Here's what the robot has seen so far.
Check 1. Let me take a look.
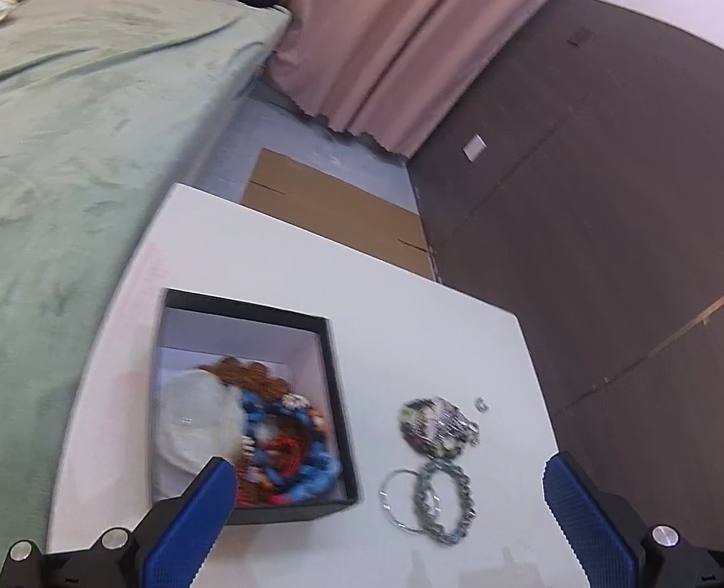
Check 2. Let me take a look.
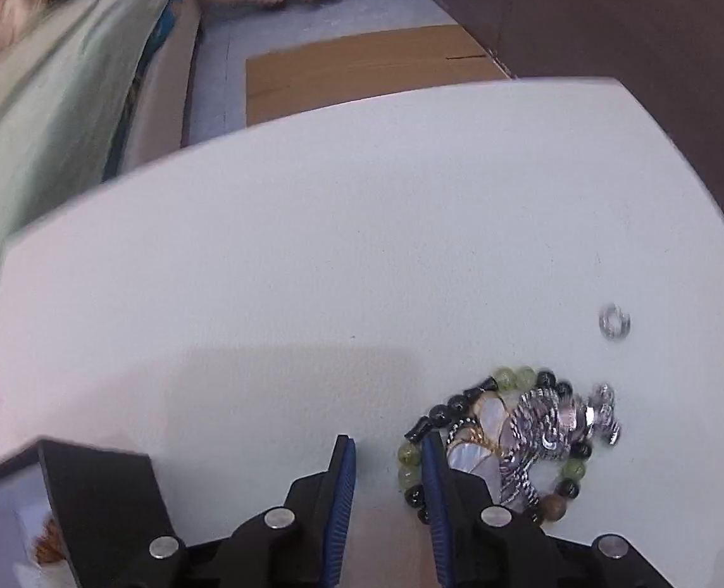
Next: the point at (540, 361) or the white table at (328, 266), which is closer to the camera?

The point at (540, 361)

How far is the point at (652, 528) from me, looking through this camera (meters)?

0.095 m

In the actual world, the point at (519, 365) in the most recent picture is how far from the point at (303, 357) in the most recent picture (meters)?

0.078 m

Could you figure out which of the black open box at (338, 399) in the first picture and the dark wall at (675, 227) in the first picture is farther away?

The dark wall

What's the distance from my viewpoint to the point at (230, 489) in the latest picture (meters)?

0.119 m

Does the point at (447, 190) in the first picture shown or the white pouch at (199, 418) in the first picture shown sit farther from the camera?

The point at (447, 190) in the first picture shown

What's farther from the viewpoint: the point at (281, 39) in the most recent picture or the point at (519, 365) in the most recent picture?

The point at (281, 39) in the most recent picture

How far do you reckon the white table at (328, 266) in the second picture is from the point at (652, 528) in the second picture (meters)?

0.164 m

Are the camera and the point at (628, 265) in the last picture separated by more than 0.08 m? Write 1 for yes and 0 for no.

1

